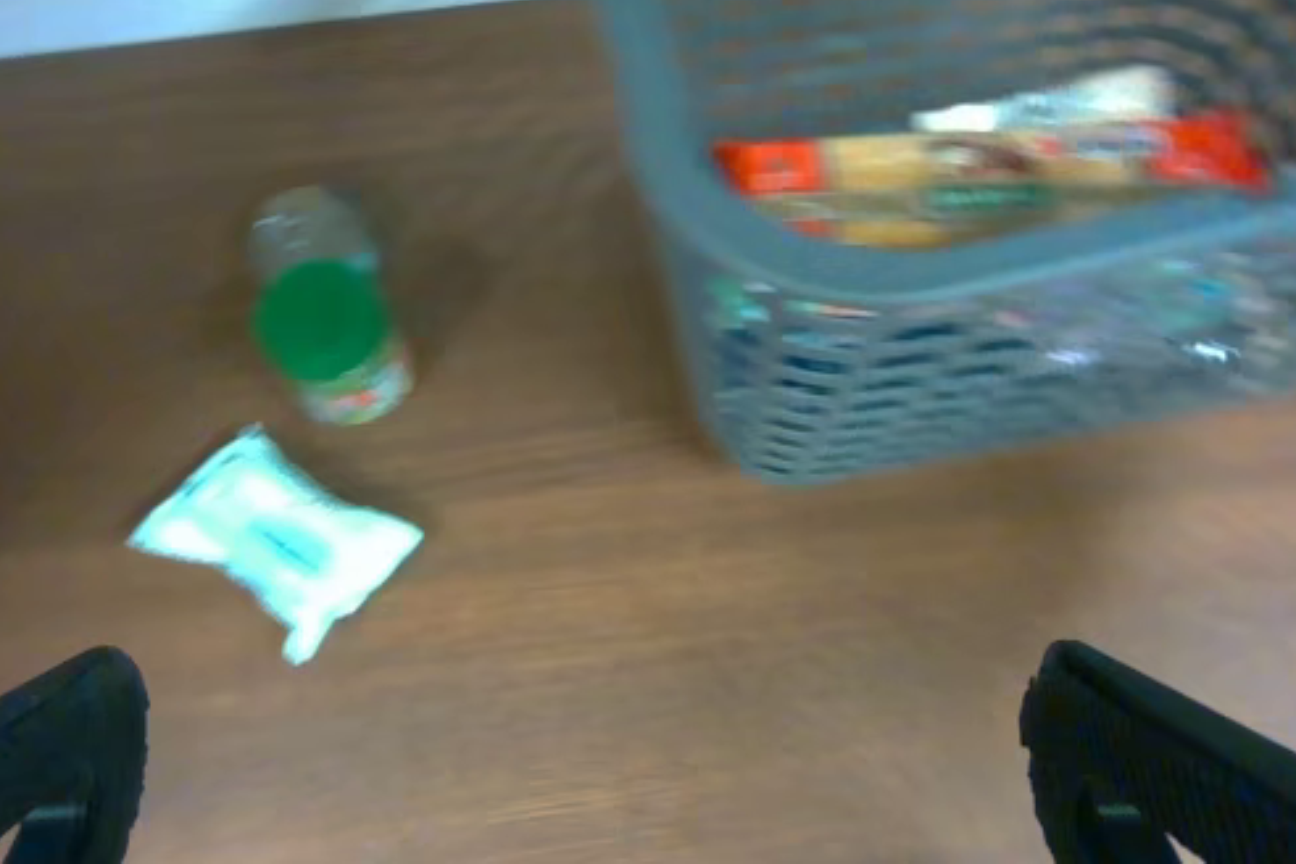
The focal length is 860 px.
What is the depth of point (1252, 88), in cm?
49.9
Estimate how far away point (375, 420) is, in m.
0.516
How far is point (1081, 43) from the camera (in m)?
0.525
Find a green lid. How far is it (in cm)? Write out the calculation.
Pixel: (317, 322)
Edge pixels: (263, 349), (378, 291)
Apparent size = sqrt((378 - 263)^2 + (349 - 291)^2) = 129 px
Real size ≈ 6.7 cm
Depth = focal length * real size / apparent size = 860 * 6.7 / 129 = 44.7 cm
